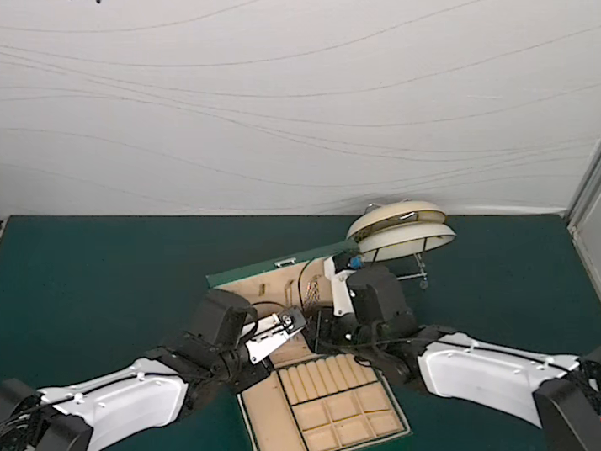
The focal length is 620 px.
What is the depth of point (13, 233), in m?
1.23
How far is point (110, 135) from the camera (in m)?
1.12
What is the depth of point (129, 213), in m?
1.22
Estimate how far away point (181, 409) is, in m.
0.68
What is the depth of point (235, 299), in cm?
76.3
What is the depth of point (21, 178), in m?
1.17
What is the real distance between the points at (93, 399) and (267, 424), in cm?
39.8
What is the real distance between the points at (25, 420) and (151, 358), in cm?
17.9
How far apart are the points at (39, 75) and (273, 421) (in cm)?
67.7
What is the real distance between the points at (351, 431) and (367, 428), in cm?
2.4
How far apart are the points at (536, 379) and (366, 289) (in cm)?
24.8
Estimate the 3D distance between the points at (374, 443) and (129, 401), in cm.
42.3
